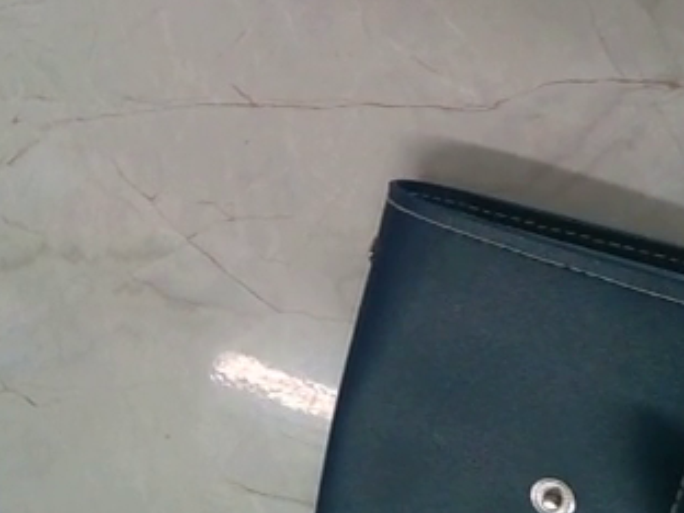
The z-distance from the camera to the card holder at (538, 461) is 17.9 centimeters.
The distance from the camera to pixel (29, 73) is 23.4 centimeters.
Relative to the camera, pixel (229, 191) sits at a depth of 21.5 centimeters.
